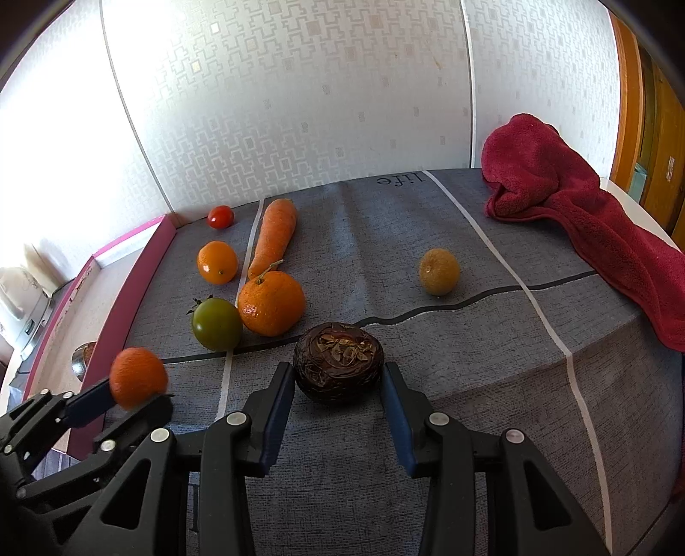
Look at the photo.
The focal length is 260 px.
Query: In actual dimensions, is the yellowish fruit located at (439, 269) or the dark brown wrinkled fruit located at (338, 359) shorter in length?
Result: The yellowish fruit
Query: Look at the yellowish fruit located at (439, 269): is the green tomato located at (217, 325) to its left or its right in the photo?
Result: Left
Query: Picture-wise, does getting the yellowish fruit located at (439, 269) to the dark brown wrinkled fruit located at (338, 359) require moving it down or up?
Result: Down
Query: In relation to the smaller orange fruit located at (217, 261), is the yellowish fruit located at (439, 269) right or left in the image?
Result: Right
Query: For the carrot located at (279, 220) to end up at the yellowish fruit located at (439, 269), does it shift right or left?
Result: Right
Query: Answer right or left: where is the dark brown wrinkled fruit located at (338, 359) relative to the green tomato located at (217, 325) in the photo?
Result: Right
Query: To be placed on the carrot located at (279, 220), does the dark brown wrinkled fruit located at (338, 359) have to go down or up in the frame?
Result: Up
